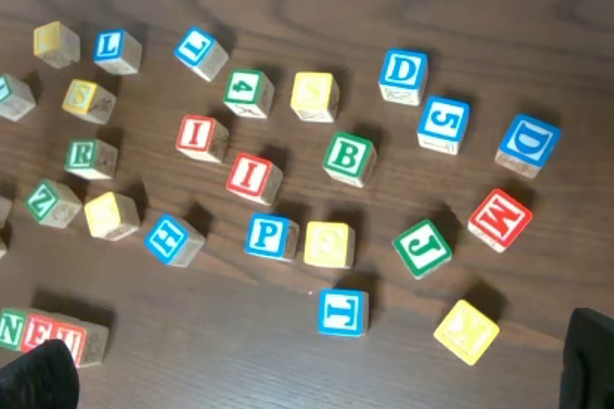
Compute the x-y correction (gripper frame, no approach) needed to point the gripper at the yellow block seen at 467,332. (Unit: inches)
It's 4.1 inches right and 5.5 inches down in the gripper's frame.
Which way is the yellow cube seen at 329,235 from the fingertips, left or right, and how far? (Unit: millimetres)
Probably 17 millimetres right.
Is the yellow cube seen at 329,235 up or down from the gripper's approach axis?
In the gripper's frame, pointing straight at the yellow cube seen at 329,235 requires the gripper to move down.
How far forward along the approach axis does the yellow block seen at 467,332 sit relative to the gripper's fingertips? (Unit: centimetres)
Looks like 16.9 centimetres.
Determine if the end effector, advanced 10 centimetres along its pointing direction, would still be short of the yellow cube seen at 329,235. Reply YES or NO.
YES
